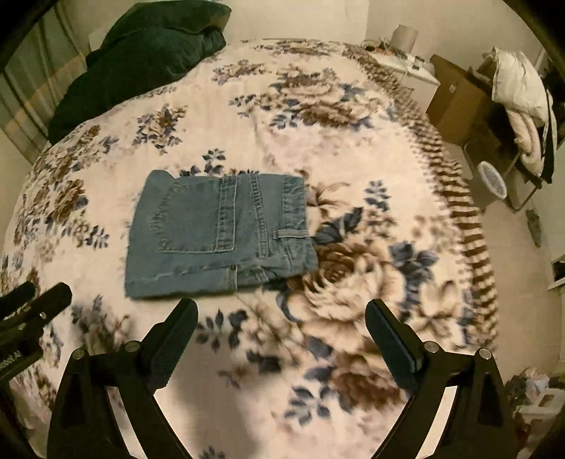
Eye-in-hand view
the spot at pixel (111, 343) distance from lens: 271 millimeters
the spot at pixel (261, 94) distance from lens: 530 millimeters
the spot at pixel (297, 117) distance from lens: 478 millimeters
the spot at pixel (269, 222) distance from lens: 321 millimeters
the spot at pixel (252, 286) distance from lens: 318 millimeters
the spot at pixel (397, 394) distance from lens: 245 millimeters
